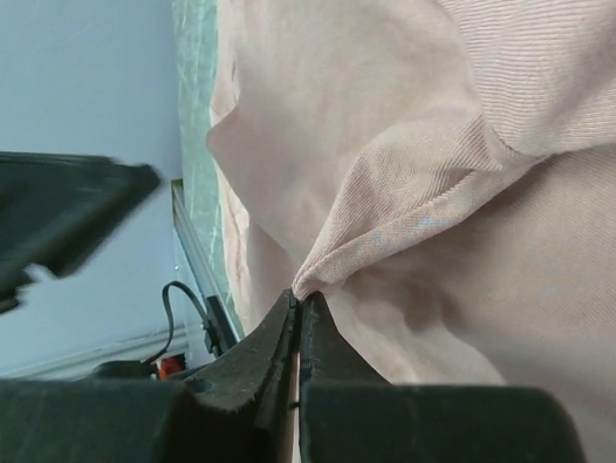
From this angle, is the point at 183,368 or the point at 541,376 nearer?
the point at 541,376

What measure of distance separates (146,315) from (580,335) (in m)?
0.726

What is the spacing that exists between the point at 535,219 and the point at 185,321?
0.670 metres

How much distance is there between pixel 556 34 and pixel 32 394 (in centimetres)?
8.6

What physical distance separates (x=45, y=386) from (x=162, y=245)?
0.667 m

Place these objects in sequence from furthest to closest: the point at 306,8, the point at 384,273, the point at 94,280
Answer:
the point at 94,280 > the point at 306,8 > the point at 384,273

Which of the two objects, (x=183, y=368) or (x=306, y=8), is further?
(x=183, y=368)

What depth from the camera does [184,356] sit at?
2.427 ft

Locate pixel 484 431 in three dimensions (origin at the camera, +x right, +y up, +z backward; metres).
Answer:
(0.012, -0.014, -0.031)

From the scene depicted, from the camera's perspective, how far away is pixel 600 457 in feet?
0.339

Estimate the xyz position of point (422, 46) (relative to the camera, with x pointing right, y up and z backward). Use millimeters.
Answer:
(33, 53, -132)

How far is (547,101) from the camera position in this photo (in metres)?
0.079

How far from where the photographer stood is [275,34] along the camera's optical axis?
8.59 inches

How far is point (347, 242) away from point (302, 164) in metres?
0.082

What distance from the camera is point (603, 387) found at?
99 millimetres

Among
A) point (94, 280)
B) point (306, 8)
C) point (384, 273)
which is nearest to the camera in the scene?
point (384, 273)

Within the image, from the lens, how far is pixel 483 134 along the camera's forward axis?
0.098 m

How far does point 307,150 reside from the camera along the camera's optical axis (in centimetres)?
20.3

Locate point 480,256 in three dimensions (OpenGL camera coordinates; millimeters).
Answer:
(49, -7, -128)

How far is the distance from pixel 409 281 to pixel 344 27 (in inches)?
3.70

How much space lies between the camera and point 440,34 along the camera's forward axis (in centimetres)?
12.2

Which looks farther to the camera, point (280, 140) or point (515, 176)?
point (280, 140)

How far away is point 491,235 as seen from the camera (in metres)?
0.123
